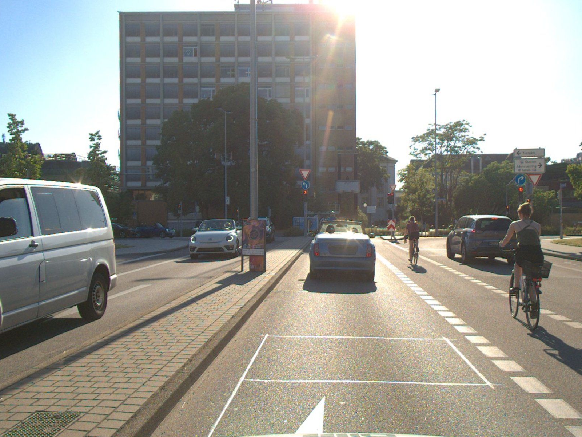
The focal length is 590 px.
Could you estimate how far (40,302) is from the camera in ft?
23.4

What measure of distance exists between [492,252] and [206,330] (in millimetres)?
14866

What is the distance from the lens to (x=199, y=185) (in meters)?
77.6

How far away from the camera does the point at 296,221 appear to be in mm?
79607

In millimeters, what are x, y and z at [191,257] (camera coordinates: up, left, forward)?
(-1451, 3924, 23397)

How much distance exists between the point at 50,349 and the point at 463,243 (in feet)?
54.7

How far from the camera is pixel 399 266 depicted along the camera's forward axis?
1802cm

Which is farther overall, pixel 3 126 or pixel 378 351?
pixel 3 126

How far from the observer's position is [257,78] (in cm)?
1510

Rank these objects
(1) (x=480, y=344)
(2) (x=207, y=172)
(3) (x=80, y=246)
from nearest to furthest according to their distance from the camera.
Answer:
(1) (x=480, y=344), (3) (x=80, y=246), (2) (x=207, y=172)

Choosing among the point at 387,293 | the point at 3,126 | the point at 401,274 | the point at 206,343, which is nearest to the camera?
the point at 206,343

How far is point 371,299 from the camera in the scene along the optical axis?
1102cm

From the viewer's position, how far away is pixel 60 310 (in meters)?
7.60

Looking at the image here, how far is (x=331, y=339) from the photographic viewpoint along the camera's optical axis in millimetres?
7218

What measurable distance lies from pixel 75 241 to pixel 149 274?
8.10 m

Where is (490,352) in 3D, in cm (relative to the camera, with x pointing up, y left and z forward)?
(-145, -228, 660)

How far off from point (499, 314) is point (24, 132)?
2337cm

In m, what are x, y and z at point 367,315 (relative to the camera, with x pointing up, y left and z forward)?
(-1.46, -1.21, 9.25)

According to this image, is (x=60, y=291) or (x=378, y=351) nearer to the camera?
(x=378, y=351)

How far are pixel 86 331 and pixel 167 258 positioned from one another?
15420mm

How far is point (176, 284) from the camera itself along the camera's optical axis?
13068mm

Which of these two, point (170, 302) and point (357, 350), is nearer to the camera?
point (357, 350)

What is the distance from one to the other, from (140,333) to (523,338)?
4760 mm
